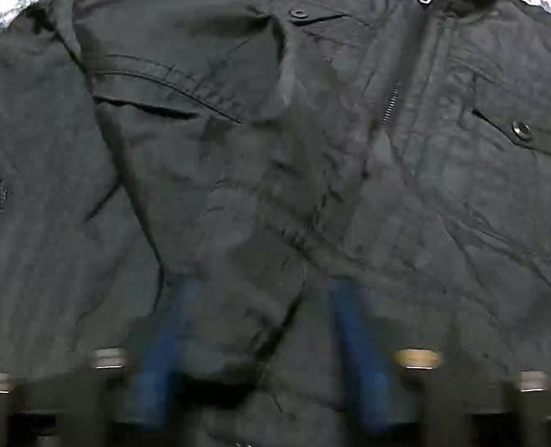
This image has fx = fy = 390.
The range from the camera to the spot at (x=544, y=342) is 149 millimetres.
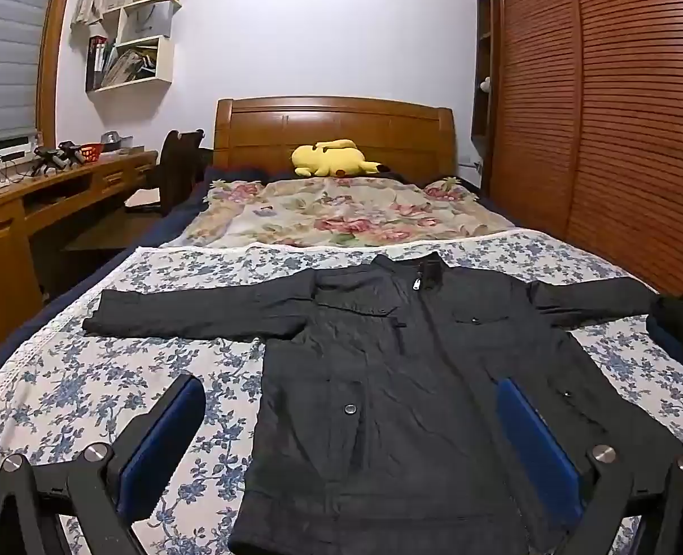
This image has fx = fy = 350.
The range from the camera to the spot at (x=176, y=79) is 1700 millimetres.
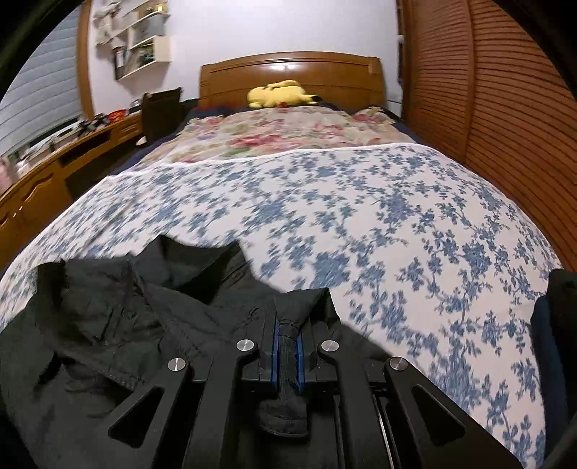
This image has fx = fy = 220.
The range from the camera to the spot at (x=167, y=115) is 1116 millimetres.
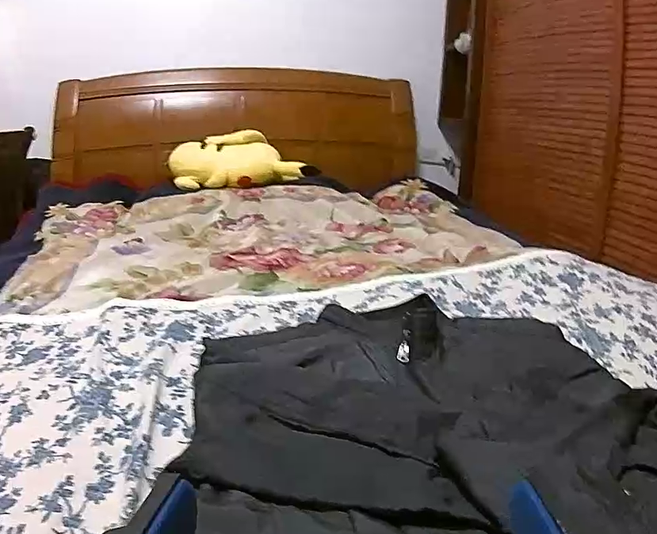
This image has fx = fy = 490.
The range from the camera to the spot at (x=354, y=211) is 1467 millimetres.
